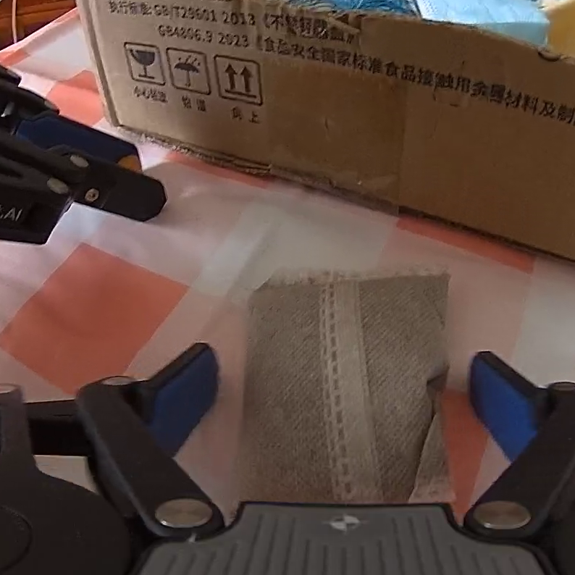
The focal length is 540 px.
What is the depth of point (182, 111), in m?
0.220
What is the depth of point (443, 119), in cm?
17.2
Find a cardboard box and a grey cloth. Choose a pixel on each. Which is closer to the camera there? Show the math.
Cardboard box: at (449, 122), depth: about 17.2 cm
Grey cloth: at (345, 358), depth: about 14.0 cm
Compare the depths: 14.0 < 17.2
Closer: grey cloth
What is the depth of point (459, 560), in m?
0.049
